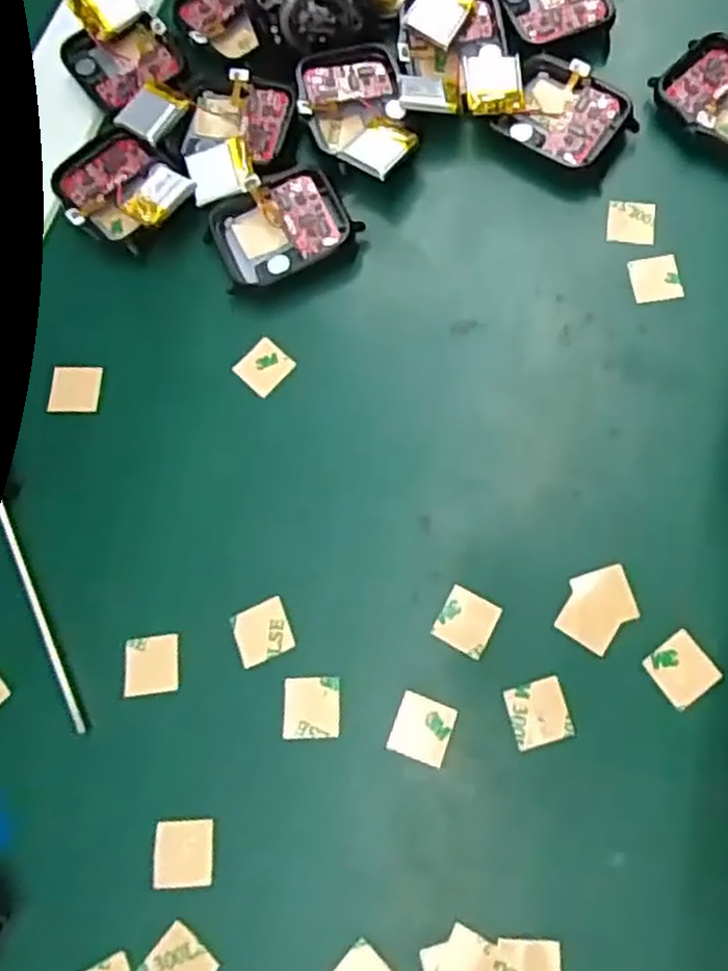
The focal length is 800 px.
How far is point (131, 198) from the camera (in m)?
0.266
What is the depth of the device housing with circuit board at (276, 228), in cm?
26.9
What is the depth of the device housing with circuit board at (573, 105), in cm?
27.4
